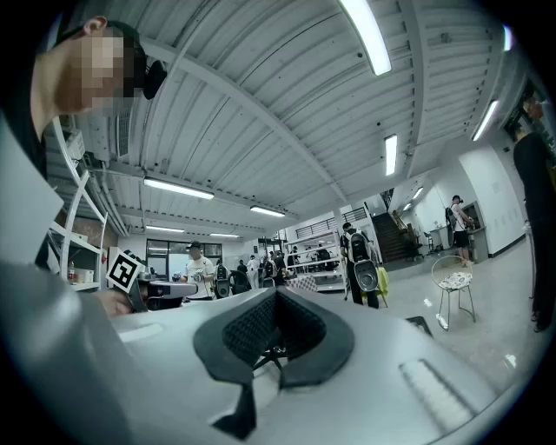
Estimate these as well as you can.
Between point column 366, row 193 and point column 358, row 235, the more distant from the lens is point column 366, row 193.
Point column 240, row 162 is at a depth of 2.10 m.
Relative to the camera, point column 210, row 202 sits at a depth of 3.08 m.
